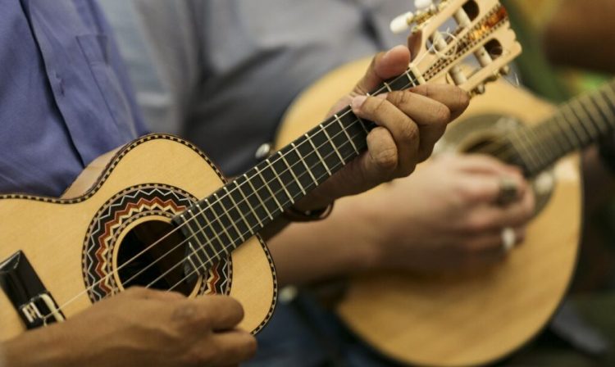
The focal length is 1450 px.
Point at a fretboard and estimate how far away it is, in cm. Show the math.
Position in the image: (275, 183)
Opposite edges: (189, 248), (416, 81)
Size in the image = √((416 - 189)² + (248 - 81)²) = 282 px
Real size ≈ 22.0 cm
Distance = focal length · real size / size in the image = 1450 · 22.0 / 282 = 113.1 cm
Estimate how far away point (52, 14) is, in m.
1.179
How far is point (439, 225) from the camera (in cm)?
156.7
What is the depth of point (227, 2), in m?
1.584
